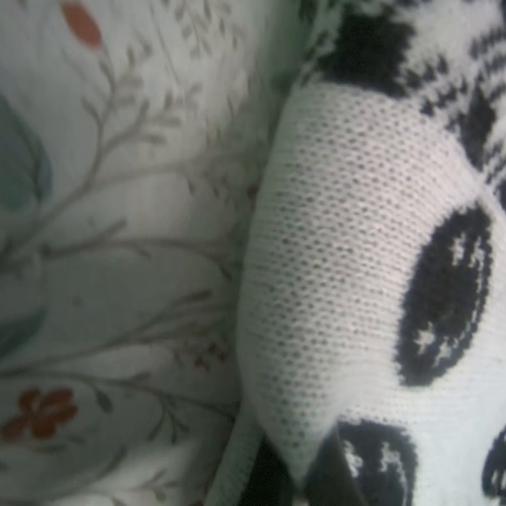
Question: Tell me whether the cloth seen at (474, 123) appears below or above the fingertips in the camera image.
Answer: above

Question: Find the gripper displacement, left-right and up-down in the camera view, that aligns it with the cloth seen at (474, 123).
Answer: right by 5.8 centimetres, up by 8.1 centimetres

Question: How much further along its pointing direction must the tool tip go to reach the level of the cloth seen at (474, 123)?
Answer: about 3.8 centimetres

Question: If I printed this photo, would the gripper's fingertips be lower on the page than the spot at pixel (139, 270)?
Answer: yes

